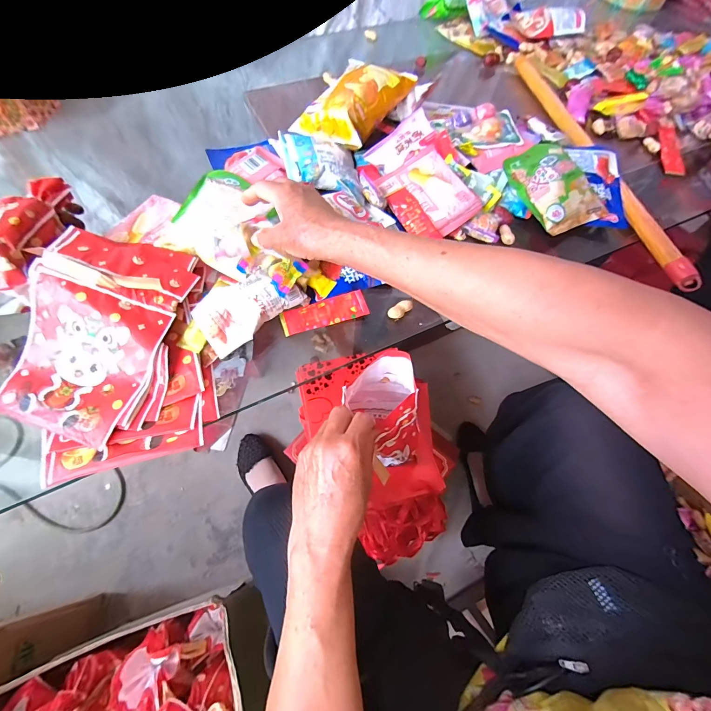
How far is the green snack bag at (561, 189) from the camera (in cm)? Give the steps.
Edge pixels: (527, 149), (583, 225)
Physical size ≈ 14.3 cm
Size in the image = √((583 - 527)² + (225 - 149)²) = 94 px
Focal length ≈ 330 px
Depth = focal length × physical size / size in the image = 330 × 14.3 / 94 = 50.2 cm
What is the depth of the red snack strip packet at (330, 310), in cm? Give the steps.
Edge pixels: (281, 324), (366, 301)
Physical size ≈ 11.1 cm
Size in the image = √((366 - 281)² + (324 - 301)²) = 88 px
Depth = focal length × physical size / size in the image = 330 × 11.1 / 88 = 41.6 cm
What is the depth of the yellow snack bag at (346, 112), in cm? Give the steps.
Edge pixels: (290, 128), (417, 78)
Physical size ≈ 23.0 cm
Size in the image = √((417 - 290)² + (128 - 78)²) = 136 px
Depth = focal length × physical size / size in the image = 330 × 23.0 / 136 = 55.8 cm
